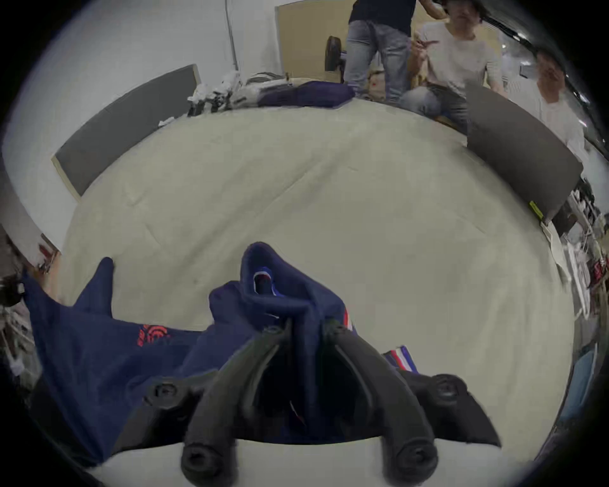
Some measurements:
The surface at (x=275, y=238) is it farther from camera than the surface at (x=380, y=278)? Return JSON.
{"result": true}
Tell me the distance from the camera to the surface at (x=302, y=216). In m, please. Return JSON.
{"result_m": 0.168}
What's farther from the viewpoint: the surface at (x=166, y=293) or the surface at (x=347, y=130)? Return JSON.
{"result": "surface at (x=347, y=130)"}
i need the depth for the surface at (x=354, y=258)
In m, please. Return JSON.
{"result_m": 0.139}
Need depth of the surface at (x=177, y=255) from the camera. In m, please. Return JSON.
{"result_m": 0.152}
